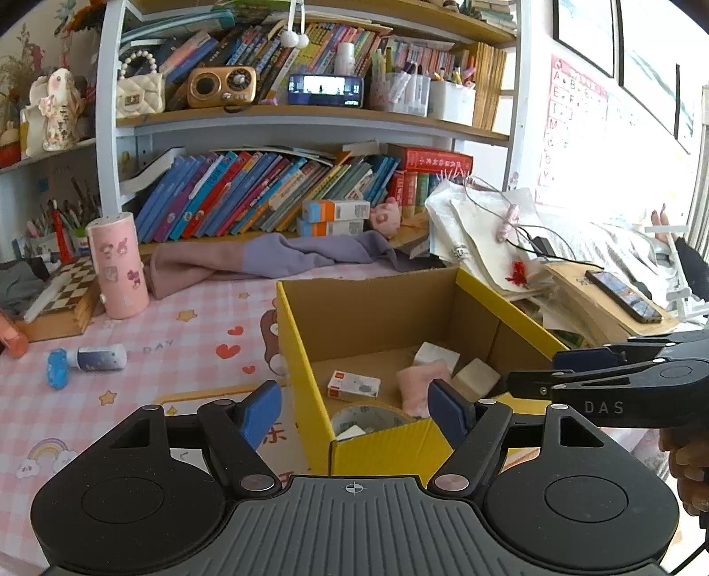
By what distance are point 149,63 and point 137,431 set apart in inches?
27.89

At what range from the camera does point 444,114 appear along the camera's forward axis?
0.625 m

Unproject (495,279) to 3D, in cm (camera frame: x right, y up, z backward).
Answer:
(23.9, 4.4, -53.7)

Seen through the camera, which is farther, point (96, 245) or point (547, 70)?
point (547, 70)

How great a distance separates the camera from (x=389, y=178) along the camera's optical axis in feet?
2.511

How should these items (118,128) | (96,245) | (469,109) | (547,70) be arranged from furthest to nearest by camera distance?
1. (547,70)
2. (469,109)
3. (118,128)
4. (96,245)

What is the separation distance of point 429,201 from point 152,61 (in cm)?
63.5

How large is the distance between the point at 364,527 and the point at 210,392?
13.68 inches

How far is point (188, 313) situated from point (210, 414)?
18.06 inches

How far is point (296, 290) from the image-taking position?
355 millimetres

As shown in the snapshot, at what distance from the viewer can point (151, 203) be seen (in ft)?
1.986

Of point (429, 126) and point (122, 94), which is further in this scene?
point (429, 126)

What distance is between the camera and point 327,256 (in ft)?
2.234

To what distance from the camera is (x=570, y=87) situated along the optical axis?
96.7 cm

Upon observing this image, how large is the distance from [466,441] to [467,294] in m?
0.354

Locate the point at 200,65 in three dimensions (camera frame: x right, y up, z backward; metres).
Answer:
(-0.319, 0.492, -0.491)

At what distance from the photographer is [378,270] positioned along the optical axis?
2.258 feet

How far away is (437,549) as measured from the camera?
0.042 metres

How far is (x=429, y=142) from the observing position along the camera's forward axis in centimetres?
93.8

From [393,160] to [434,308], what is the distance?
0.479m

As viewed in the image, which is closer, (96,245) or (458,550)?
(458,550)

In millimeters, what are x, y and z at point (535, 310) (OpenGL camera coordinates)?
(323, -9, -538)

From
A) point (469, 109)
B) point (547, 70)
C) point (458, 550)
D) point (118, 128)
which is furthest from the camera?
point (547, 70)
